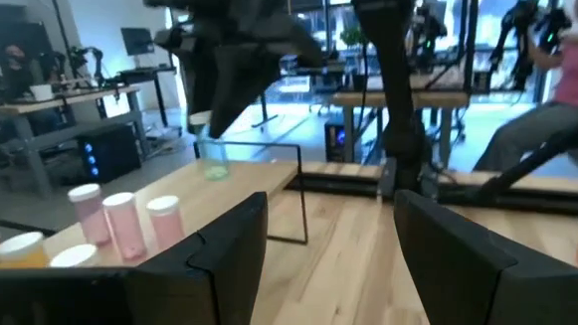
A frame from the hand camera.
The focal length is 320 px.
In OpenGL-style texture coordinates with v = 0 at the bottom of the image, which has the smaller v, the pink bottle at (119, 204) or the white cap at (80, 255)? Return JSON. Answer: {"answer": "the white cap"}
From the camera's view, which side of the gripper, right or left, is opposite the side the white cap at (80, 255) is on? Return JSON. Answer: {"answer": "right"}
